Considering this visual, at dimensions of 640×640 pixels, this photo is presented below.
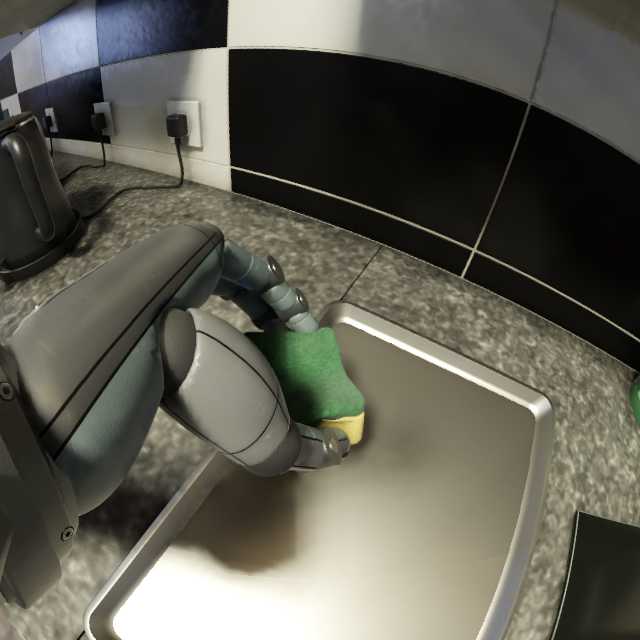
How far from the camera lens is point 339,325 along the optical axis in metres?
0.344

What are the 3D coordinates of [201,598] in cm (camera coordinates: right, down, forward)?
(-8.2, 19.3, 16.1)

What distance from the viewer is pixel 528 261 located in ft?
1.157

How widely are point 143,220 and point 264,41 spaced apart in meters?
0.324

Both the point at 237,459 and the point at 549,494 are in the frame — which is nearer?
the point at 237,459

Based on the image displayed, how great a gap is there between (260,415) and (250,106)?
0.461 meters

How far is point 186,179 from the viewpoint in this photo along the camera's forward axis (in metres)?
0.561

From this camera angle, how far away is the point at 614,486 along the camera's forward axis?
223 millimetres

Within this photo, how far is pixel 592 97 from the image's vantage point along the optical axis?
0.195 metres

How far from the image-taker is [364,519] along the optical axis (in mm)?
214

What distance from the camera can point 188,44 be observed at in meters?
0.360

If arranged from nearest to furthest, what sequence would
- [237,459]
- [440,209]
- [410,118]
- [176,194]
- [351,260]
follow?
1. [237,459]
2. [410,118]
3. [440,209]
4. [351,260]
5. [176,194]

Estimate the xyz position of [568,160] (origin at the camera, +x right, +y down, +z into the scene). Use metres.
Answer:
(0.266, -0.170, 0.253)

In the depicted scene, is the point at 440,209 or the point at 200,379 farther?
the point at 440,209

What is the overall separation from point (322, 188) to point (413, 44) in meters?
0.235

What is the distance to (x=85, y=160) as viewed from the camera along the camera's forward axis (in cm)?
66.5

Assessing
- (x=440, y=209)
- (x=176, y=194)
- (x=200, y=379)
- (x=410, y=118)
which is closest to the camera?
(x=200, y=379)

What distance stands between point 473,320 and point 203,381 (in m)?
0.360

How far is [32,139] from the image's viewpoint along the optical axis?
27.7 centimetres

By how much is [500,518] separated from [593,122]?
0.390 metres

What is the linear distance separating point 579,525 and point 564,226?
32.0 centimetres

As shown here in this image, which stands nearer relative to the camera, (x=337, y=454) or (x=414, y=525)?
(x=337, y=454)

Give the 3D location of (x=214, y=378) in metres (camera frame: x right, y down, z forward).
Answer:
(-0.029, 0.016, 0.085)
